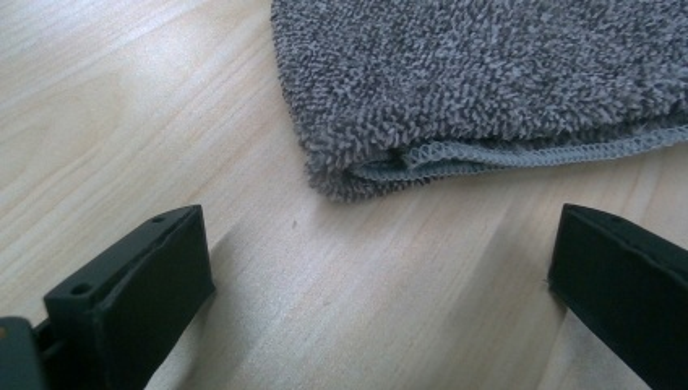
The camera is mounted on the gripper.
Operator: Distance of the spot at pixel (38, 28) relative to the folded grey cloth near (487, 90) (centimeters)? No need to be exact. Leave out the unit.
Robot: 17
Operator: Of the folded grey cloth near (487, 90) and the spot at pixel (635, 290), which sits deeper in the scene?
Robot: folded grey cloth near (487, 90)
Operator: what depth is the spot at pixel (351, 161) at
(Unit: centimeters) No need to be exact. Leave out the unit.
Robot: 9
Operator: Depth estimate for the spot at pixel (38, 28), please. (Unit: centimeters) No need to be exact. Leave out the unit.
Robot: 14
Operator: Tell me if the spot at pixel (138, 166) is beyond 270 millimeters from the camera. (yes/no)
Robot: No.
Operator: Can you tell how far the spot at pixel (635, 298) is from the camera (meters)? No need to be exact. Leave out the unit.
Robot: 0.07
